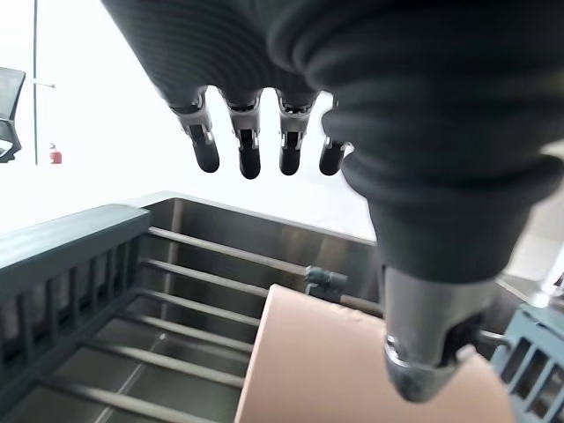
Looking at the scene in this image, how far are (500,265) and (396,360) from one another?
0.040 metres

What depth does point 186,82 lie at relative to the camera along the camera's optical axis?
91 millimetres

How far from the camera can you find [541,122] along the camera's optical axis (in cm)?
4.3

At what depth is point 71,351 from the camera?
174 millimetres

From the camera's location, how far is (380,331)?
0.124 meters

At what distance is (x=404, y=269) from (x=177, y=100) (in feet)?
0.335

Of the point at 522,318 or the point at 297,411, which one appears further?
the point at 522,318

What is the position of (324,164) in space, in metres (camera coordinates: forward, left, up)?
(0.167, -0.023, 0.039)

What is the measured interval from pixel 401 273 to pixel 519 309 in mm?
227

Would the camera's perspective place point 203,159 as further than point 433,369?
Yes

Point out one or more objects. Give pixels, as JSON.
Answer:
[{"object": "cup", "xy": [352, 369]}]

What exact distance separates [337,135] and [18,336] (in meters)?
0.191

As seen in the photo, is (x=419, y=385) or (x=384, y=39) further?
(x=419, y=385)

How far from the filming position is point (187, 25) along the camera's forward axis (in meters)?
0.069

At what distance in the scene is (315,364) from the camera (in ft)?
0.346

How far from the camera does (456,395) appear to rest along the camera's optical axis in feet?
0.352

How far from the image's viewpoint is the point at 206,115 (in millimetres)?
144

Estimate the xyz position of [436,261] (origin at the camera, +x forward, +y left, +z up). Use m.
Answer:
(0.057, -0.031, -0.007)
